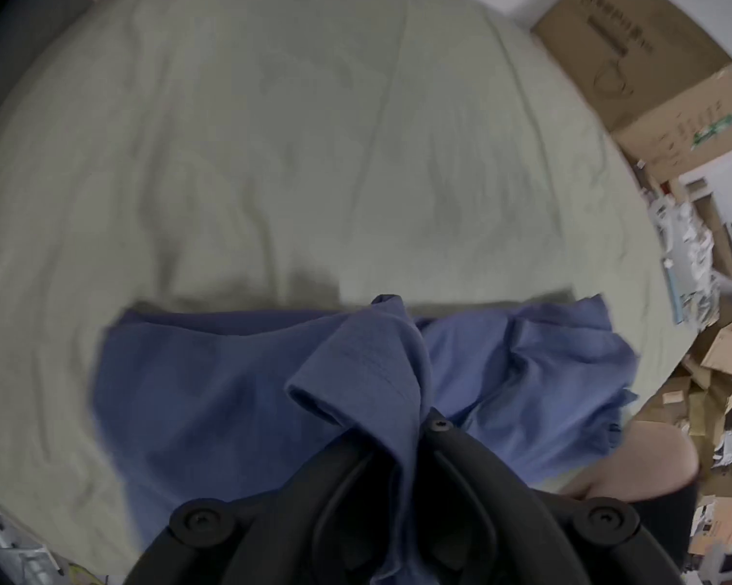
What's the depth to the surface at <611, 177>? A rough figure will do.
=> 35 cm
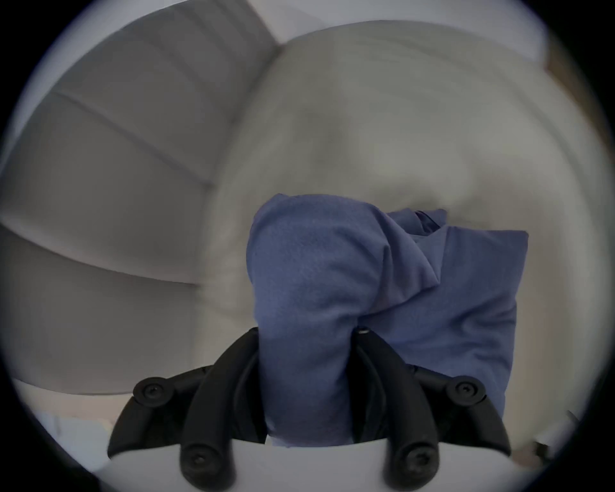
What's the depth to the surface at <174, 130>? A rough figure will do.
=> 16 cm
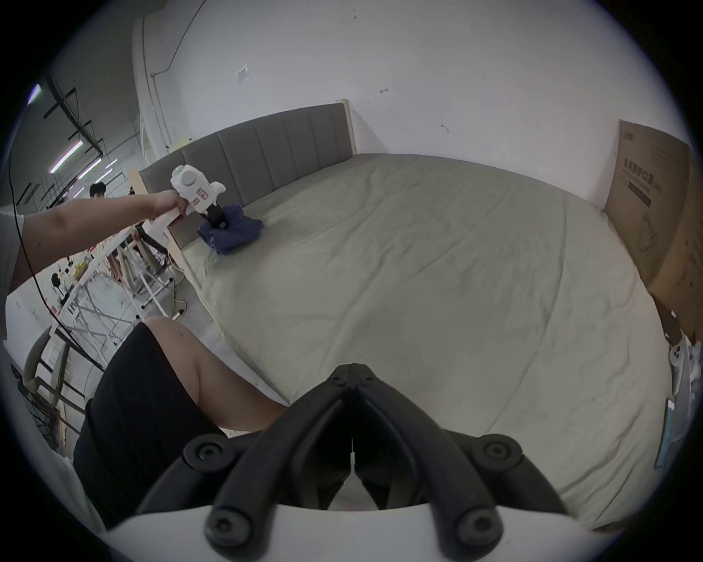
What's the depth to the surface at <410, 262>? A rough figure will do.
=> 36 cm
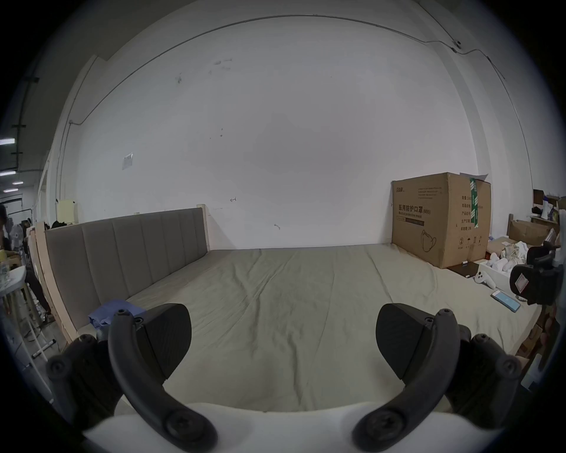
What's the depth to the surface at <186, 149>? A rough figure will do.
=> 122 cm
